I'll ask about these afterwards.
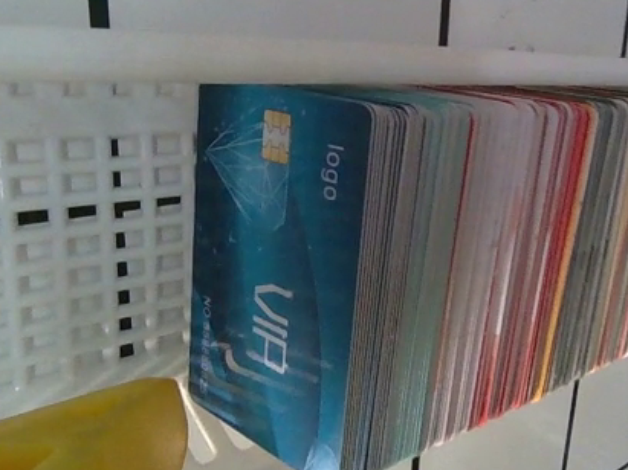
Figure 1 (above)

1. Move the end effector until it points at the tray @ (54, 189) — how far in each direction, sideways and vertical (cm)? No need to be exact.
left 8, up 1
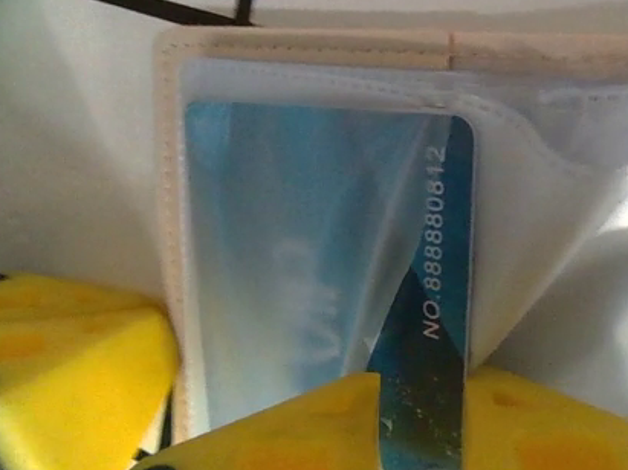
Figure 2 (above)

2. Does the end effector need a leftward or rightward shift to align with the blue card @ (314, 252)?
left
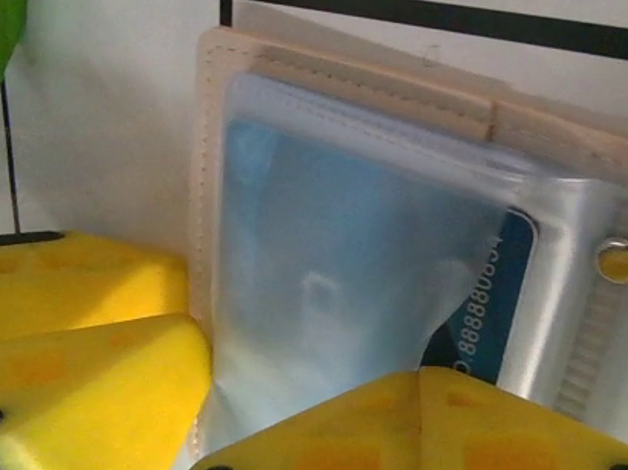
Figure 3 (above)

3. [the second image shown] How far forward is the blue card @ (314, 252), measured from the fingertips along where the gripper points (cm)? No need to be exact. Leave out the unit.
2
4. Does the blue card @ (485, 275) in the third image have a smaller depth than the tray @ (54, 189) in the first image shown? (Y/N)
Y
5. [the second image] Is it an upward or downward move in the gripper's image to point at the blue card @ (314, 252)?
up
